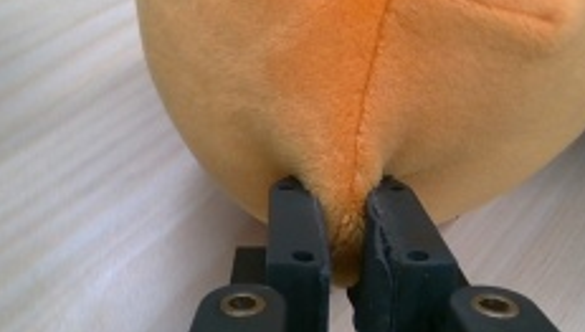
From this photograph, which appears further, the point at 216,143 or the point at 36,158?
the point at 36,158

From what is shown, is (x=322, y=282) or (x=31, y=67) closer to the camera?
(x=322, y=282)

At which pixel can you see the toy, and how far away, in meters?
(398,41), 0.089 meters

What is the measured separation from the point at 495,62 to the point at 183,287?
0.327 feet

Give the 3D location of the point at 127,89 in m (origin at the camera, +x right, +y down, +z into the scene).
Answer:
(-0.059, -0.027, 0.199)

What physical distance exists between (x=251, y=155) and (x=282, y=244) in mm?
24

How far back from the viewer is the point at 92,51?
0.687 feet

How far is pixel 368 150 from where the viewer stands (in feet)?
0.313

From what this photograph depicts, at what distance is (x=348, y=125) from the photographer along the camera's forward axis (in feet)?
0.308

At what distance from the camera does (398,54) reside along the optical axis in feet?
0.294

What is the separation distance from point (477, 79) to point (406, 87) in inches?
0.51

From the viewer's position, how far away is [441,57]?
0.092m

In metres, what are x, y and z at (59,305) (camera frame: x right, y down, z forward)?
(-0.062, 0.037, 0.145)

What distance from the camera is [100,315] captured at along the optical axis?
145mm

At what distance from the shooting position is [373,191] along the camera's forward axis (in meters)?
0.096

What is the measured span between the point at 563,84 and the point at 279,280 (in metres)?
0.075

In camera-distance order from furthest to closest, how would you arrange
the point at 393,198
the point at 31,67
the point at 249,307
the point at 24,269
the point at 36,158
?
the point at 31,67, the point at 36,158, the point at 24,269, the point at 393,198, the point at 249,307

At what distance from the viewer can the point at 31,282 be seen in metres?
0.148
